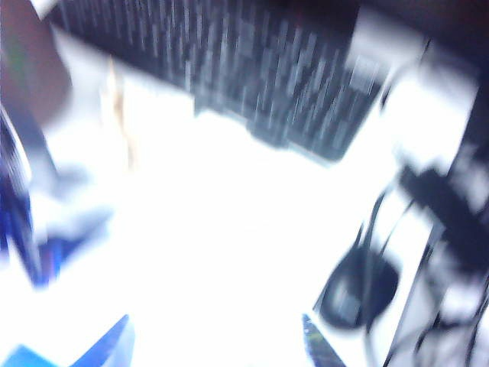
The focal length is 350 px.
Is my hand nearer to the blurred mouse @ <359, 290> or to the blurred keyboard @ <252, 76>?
The blurred mouse.
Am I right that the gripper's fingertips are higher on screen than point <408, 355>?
Yes.
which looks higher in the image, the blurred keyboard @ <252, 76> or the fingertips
The blurred keyboard @ <252, 76>.
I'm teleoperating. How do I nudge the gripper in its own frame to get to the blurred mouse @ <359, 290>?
Right by 0.110 m, down by 0.178 m, forward by 0.167 m.
